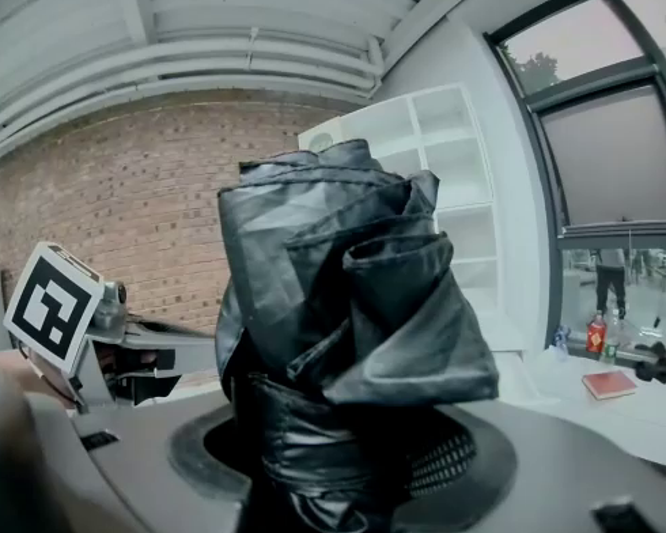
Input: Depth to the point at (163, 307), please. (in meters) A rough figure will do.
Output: 1.11 m from the camera.
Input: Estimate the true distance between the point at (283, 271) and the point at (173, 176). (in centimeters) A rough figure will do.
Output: About 161 cm, straight-line.
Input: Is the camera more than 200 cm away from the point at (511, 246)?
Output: nope
